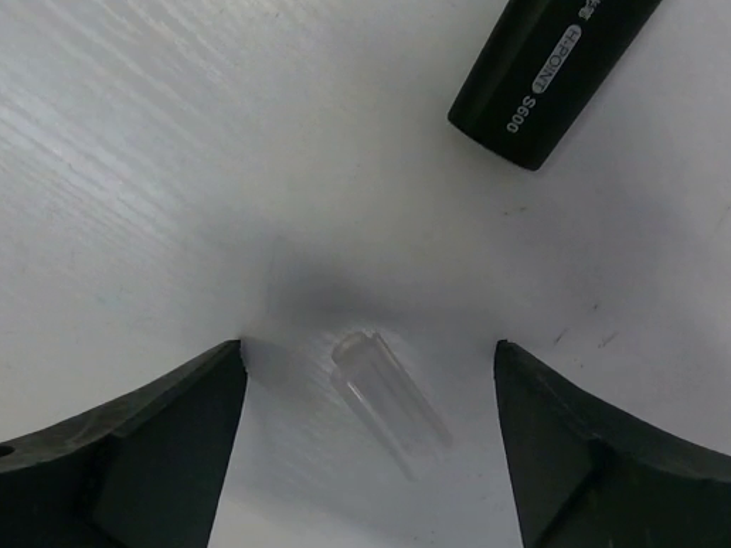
Along the camera's viewing axis, the point at (x=323, y=533) is 7 inches out.
In the real scene, the point at (x=323, y=533) and the point at (x=567, y=330) are separated by 4 inches, point to point.
In camera coordinates, the point at (x=567, y=330) has a depth of 6 inches.
